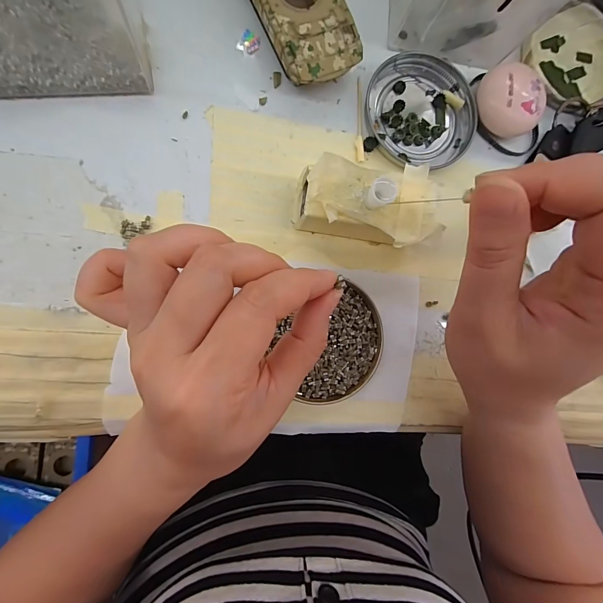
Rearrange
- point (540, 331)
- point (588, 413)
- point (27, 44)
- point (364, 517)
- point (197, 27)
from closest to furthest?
1. point (540, 331)
2. point (27, 44)
3. point (197, 27)
4. point (588, 413)
5. point (364, 517)

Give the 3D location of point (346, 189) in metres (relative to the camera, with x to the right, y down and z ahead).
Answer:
(0.026, -0.063, 0.188)

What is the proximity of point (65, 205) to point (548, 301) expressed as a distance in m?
0.248

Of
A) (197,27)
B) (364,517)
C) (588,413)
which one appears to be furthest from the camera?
(364,517)

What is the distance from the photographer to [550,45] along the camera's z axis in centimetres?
25.3

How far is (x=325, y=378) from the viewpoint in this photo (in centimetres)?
20.6

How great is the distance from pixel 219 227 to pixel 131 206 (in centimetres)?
5.3

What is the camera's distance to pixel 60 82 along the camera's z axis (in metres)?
0.186

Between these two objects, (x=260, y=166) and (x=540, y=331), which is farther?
(x=260, y=166)

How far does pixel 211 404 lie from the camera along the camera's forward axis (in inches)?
4.43

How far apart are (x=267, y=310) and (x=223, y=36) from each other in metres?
0.202

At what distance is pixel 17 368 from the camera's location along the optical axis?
0.177 m

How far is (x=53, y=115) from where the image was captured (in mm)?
193

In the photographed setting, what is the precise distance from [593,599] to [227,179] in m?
0.365

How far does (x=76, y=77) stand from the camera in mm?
187

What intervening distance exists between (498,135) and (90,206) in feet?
0.898

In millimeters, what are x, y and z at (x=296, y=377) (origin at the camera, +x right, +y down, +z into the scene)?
(-2, 35, 150)

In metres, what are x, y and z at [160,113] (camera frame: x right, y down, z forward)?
(-0.086, -0.115, 0.202)

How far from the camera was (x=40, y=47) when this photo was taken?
0.181 meters

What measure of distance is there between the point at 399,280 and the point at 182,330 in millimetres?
155

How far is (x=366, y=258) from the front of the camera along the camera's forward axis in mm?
221

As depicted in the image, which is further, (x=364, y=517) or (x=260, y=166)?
(x=364, y=517)

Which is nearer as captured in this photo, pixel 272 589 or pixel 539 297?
pixel 539 297
